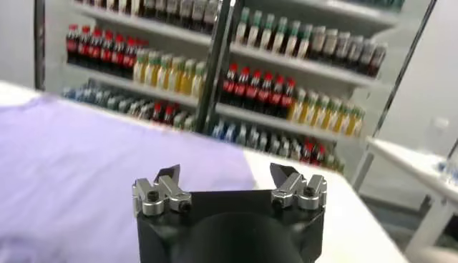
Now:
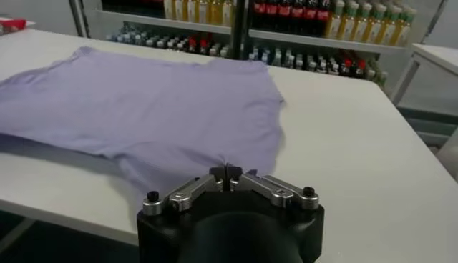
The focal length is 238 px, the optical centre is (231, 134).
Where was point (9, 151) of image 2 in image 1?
out of view
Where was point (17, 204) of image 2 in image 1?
out of view
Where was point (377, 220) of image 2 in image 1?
out of view
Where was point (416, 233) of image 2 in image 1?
out of view
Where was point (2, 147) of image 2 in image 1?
out of view
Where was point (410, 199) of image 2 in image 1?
out of view
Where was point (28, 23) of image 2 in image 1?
out of view
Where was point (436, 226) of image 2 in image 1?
out of view
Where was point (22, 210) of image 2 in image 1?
out of view
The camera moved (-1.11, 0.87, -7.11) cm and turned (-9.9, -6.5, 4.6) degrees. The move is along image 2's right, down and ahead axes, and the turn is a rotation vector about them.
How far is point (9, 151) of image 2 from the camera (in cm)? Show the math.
Match in image 1: out of view, so can't triangulate
Depth ~ 34.2 cm
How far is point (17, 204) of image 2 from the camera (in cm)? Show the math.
Match in image 1: out of view, so can't triangulate
Depth ~ 27.6 cm
